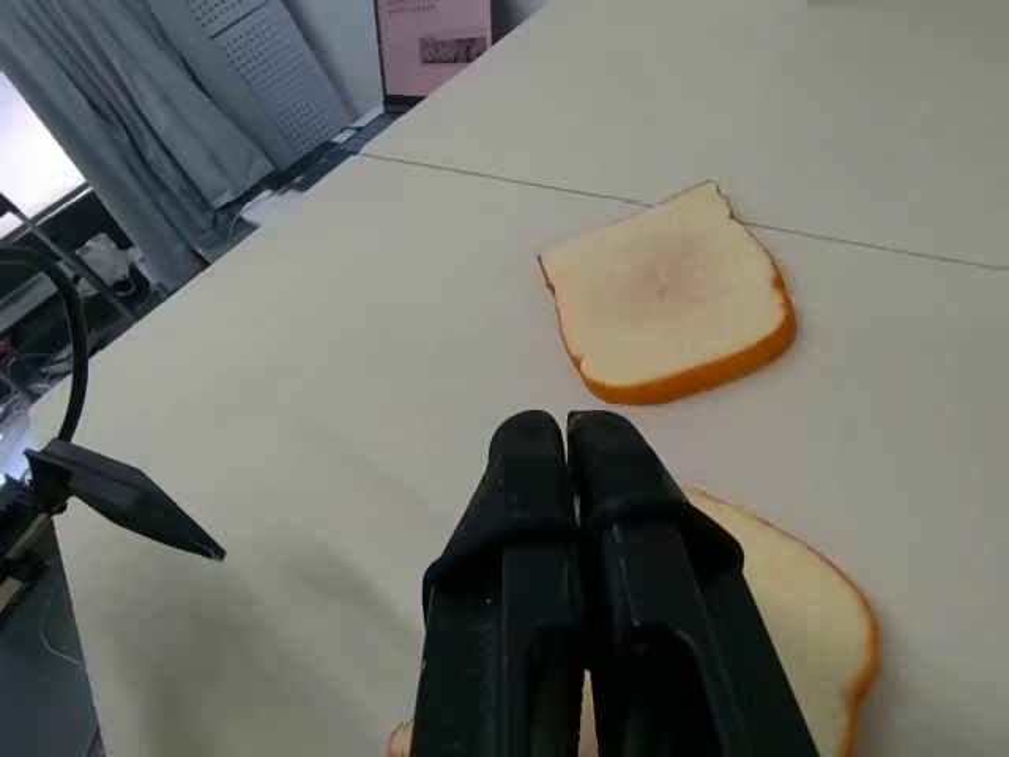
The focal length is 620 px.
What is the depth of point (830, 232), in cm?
30.7
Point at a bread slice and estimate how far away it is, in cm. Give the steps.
Position in the image: (673, 306)
Edges: (566, 348), (769, 258)
Size in pixels = √((769 - 566)² + (348 - 258)²) = 222 px
True size ≈ 10.6 cm
Distance = focal length · true size / size in pixels = 620 · 10.6 / 222 = 29.6 cm
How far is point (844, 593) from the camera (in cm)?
19.2
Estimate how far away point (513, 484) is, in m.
0.073
